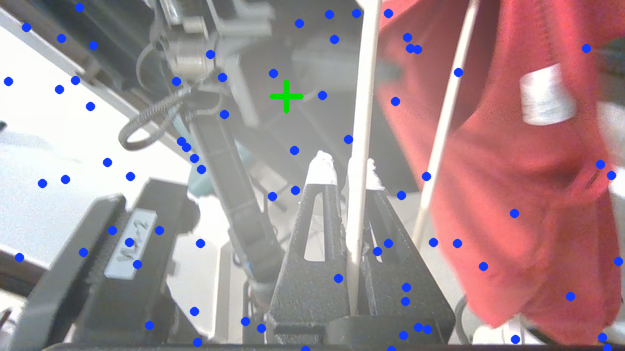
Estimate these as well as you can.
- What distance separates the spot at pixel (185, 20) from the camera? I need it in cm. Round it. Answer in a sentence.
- The camera is 28 cm from the spot at pixel (185, 20).
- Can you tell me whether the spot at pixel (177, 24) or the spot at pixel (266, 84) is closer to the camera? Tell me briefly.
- Should be the spot at pixel (266, 84).
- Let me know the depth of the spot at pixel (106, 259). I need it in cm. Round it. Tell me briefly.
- Estimated at 14 cm.
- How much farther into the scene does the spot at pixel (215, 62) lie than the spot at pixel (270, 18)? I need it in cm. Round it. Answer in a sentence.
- It's 4 cm farther away.
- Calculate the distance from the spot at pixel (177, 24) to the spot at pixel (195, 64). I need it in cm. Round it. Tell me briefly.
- Somewhere around 4 cm.
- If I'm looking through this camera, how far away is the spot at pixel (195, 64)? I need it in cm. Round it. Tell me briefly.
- Roughly 29 cm from the viewpoint.
